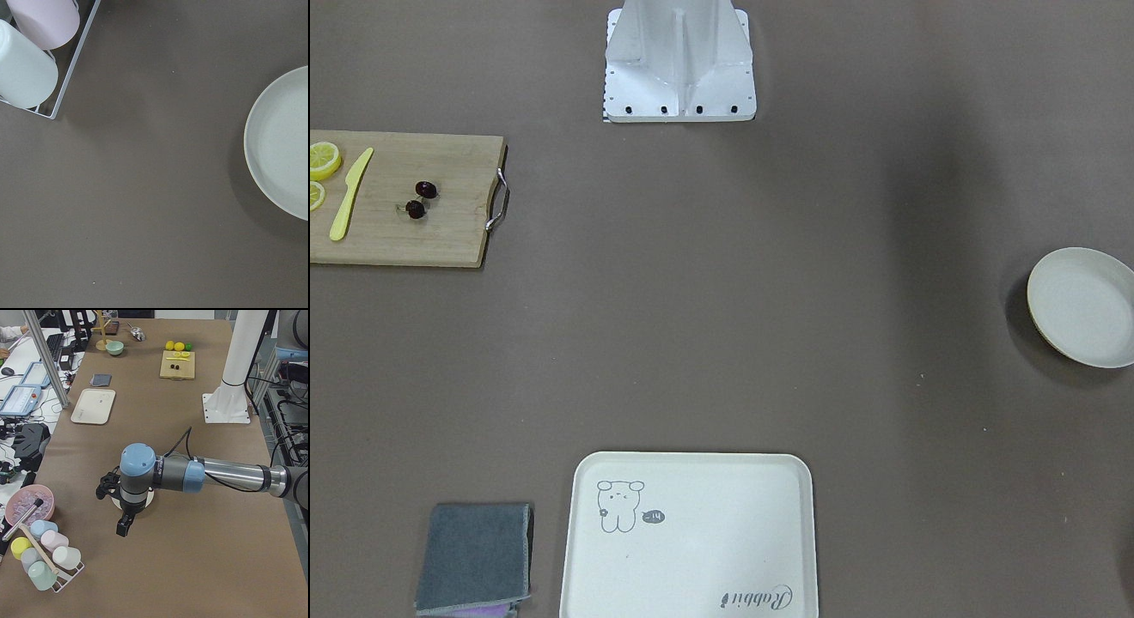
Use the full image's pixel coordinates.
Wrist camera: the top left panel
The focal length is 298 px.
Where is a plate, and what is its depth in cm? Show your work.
Location: (289, 141)
Edge pixels: (282, 75), (282, 209)
Span in pixels = 209 - 75 = 134 px
True span ≈ 17.0 cm
Depth = focal length · true span / span in pixels = 298 · 17.0 / 134 = 37.8 cm
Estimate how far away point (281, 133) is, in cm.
39.7
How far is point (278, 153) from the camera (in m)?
0.395
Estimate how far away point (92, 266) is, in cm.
41.9
